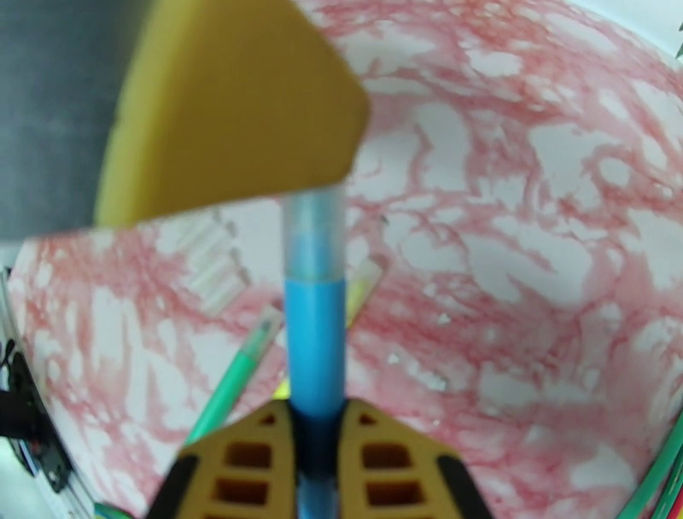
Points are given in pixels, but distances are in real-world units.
The distance of pixel <593, 409> from pixel <605, 211> is about 12.7 cm.
Pixel <470, 411> lies at roughly 16.8 cm from the camera.
From the lens, pixel <593, 409> is about 14.0 cm away.
Pixel <453, 244> lies at roughly 20.6 cm from the camera.
Looking through the camera, pixel <605, 211> is about 17.6 cm away.
In camera coordinates, pixel <620, 253> has a depth of 16.4 cm.
From the lens, pixel <580, 23> is about 22.8 cm away.
